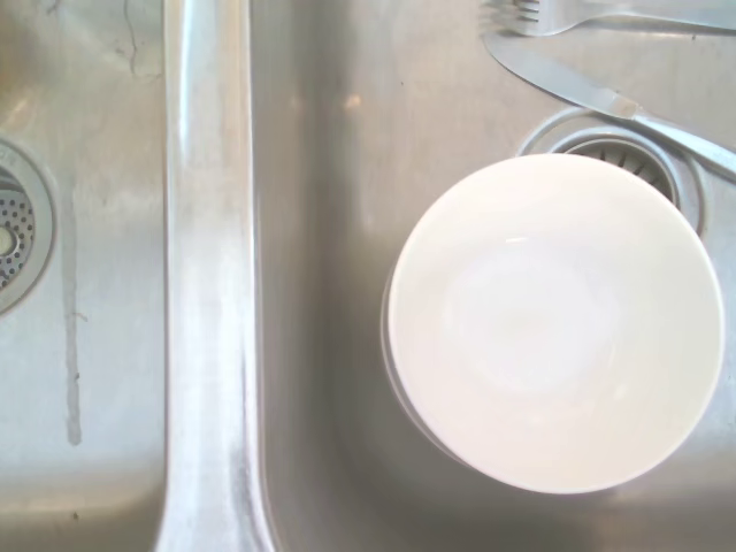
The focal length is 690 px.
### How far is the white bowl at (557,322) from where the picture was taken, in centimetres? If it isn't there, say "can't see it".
34.2

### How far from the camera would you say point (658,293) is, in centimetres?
32.8

